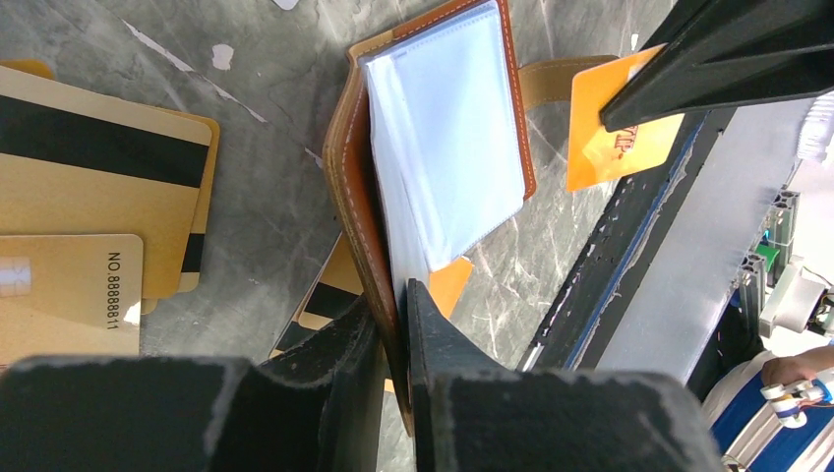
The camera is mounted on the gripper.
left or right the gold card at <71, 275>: left
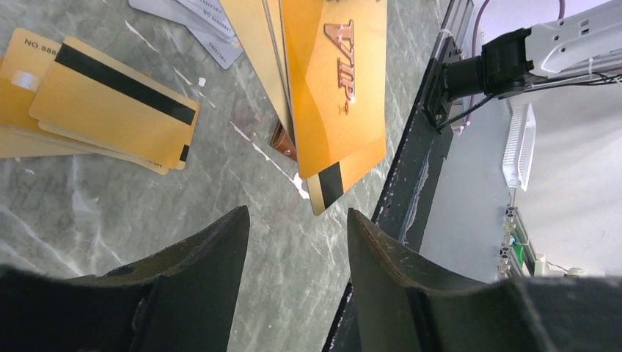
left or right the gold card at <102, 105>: left
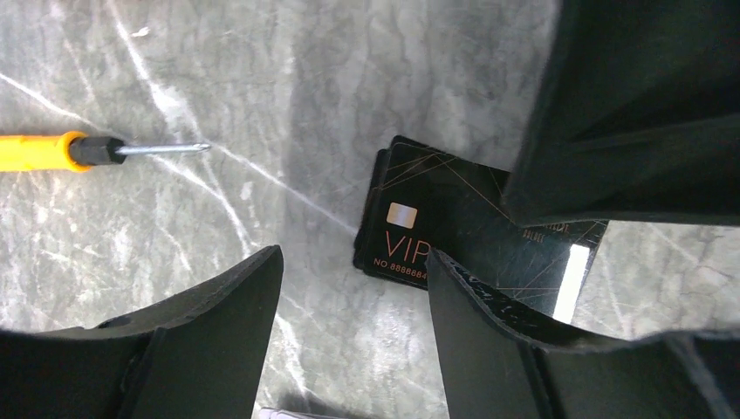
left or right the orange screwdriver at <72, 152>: left
